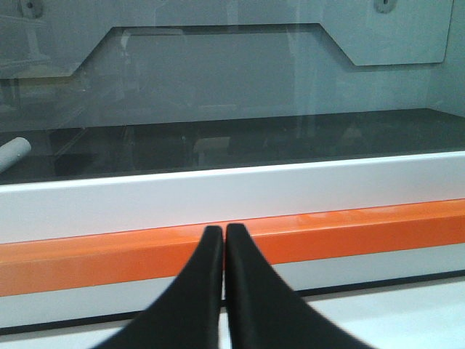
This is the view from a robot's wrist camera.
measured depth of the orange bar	210 millimeters.
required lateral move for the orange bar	Left.
